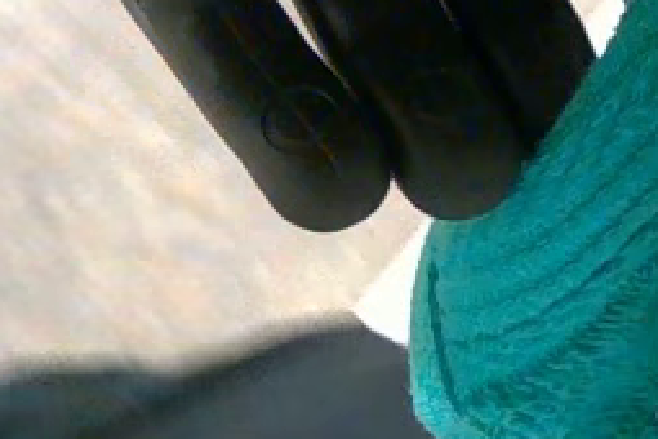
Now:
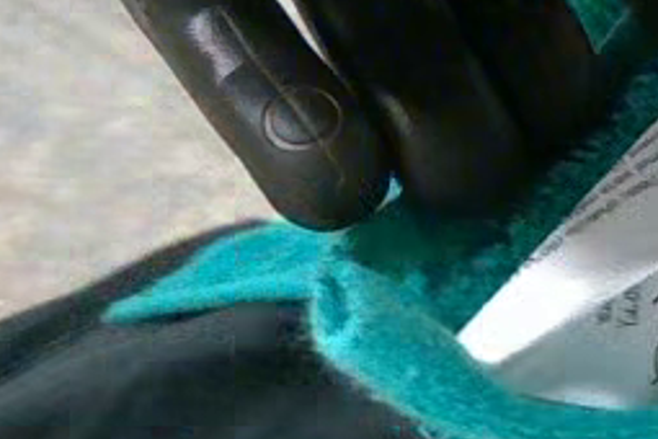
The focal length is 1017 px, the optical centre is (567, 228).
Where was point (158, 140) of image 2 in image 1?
hidden
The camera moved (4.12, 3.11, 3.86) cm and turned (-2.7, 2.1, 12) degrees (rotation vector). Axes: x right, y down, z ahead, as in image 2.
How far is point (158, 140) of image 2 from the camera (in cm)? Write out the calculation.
Match in image 1: hidden, so can't triangulate
Estimated depth ≈ 63.3 cm
